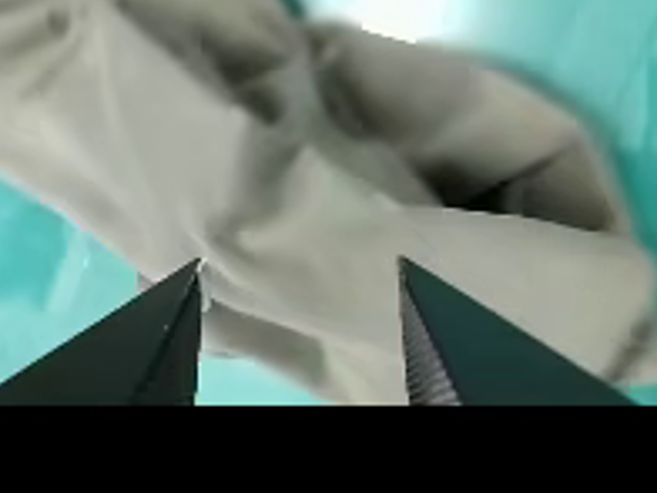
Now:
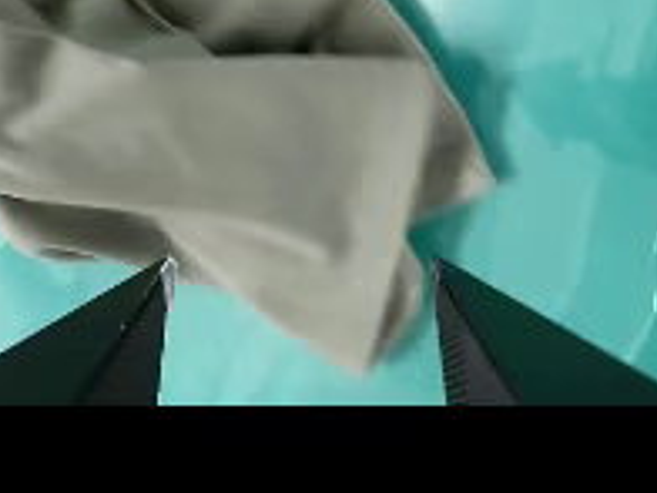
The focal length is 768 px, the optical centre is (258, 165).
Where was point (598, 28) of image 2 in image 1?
out of view
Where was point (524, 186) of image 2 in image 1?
out of view
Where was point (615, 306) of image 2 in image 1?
out of view
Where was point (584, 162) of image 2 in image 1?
out of view
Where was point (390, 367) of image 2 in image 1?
out of view
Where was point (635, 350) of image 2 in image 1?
out of view
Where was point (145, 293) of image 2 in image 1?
on the gripper
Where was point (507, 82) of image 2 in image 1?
out of view
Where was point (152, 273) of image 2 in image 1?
on the gripper
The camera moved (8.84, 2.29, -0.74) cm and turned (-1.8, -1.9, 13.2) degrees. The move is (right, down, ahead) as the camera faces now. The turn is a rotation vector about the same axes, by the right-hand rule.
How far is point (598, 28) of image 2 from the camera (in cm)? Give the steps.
Match in image 1: out of view, so can't triangulate
Estimated depth ≈ 26.8 cm
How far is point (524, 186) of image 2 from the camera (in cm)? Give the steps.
Match in image 1: out of view, so can't triangulate
Estimated depth ≈ 29.1 cm
